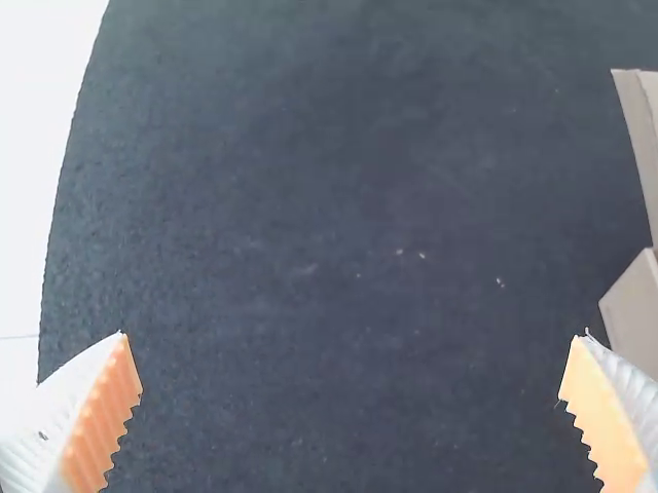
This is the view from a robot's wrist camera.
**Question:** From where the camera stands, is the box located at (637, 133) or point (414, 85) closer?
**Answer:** the box located at (637, 133)

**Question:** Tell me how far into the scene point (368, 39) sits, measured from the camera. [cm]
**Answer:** 53.3 cm

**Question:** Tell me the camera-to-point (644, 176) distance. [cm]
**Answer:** 31.9 cm

